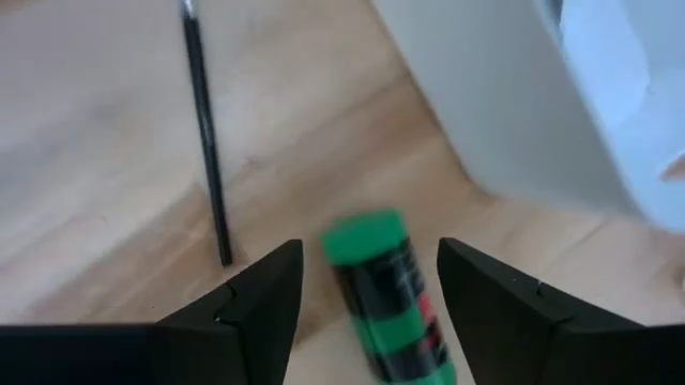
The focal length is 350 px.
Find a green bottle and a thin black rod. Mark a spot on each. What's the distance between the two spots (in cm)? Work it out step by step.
Green bottle: pixel (387, 296), depth ≈ 12.4 cm
Thin black rod: pixel (206, 137), depth ≈ 14.2 cm
Difference in the image plane ≈ 9.4 cm
Depth difference = 14.2 − 12.4 = 1.8 cm
Total distance = √(difference in the image plane² + depth difference²) = √(9.4² + 1.8²) = 9.6 cm
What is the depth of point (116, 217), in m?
0.137
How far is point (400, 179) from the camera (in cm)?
16.0
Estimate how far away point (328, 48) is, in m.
0.153
